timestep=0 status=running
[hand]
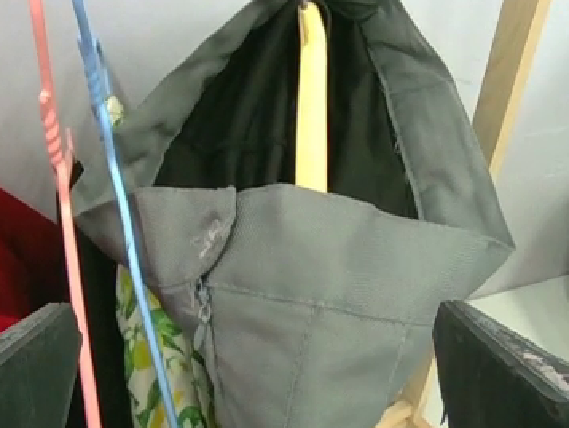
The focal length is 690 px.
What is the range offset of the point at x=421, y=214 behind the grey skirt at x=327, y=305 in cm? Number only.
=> 13.5
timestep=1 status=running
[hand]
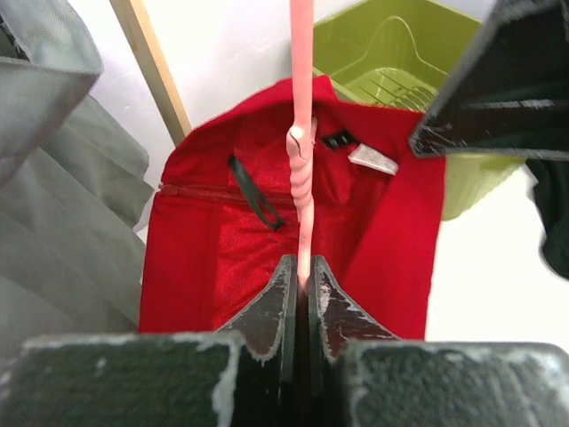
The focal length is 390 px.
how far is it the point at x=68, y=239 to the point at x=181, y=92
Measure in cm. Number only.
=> 31.1
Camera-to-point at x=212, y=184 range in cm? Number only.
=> 26.0
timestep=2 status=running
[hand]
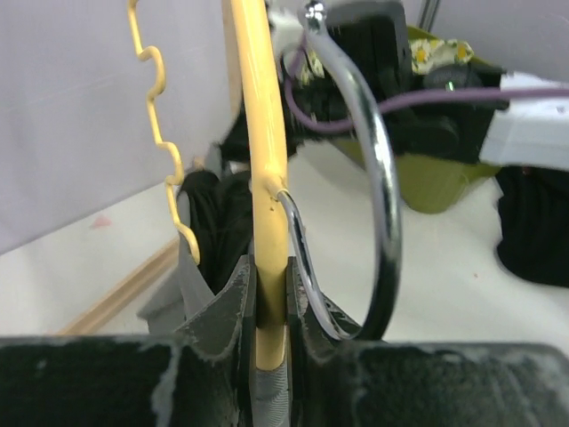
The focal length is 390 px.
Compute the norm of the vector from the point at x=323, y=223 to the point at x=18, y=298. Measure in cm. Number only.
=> 51.0
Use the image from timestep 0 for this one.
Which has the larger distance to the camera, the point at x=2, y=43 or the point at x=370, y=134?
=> point at x=2, y=43
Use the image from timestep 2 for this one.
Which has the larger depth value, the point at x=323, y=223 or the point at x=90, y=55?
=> point at x=323, y=223
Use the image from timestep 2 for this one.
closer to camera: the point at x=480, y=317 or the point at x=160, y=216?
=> point at x=480, y=317
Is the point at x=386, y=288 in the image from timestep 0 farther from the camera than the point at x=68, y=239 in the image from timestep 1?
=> no
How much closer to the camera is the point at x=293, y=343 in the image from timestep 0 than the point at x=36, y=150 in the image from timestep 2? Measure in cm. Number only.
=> 33.7
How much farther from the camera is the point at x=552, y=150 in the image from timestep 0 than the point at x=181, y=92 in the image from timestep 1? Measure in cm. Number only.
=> 15.9
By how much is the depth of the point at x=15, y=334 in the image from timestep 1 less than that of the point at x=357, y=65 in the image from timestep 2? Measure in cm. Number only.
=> 11.7
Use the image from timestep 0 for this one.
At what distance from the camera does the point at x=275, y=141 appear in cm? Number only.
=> 36.6
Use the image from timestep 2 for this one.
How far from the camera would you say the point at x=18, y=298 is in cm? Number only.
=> 58.9
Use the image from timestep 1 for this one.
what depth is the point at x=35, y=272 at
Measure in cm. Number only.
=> 24.4
